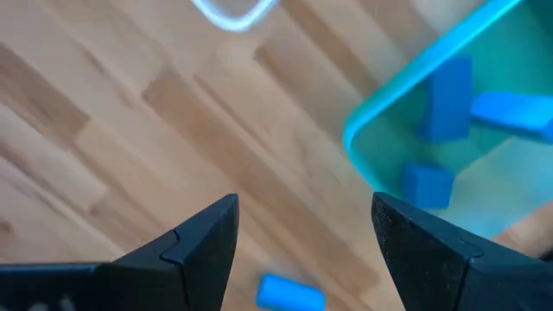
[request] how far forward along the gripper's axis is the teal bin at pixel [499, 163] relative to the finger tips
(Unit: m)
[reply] 0.140m
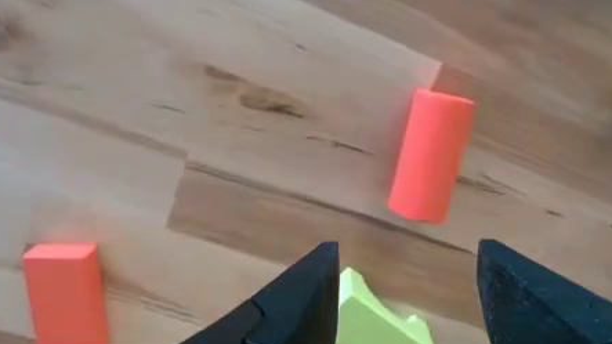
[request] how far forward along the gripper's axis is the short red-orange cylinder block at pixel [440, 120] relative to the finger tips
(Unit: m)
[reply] 0.107m
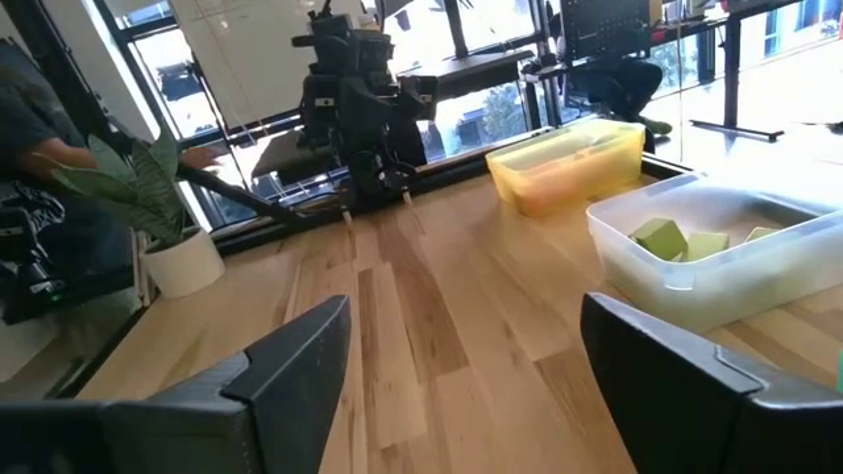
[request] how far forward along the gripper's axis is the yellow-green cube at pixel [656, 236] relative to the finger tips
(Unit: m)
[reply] 0.250m
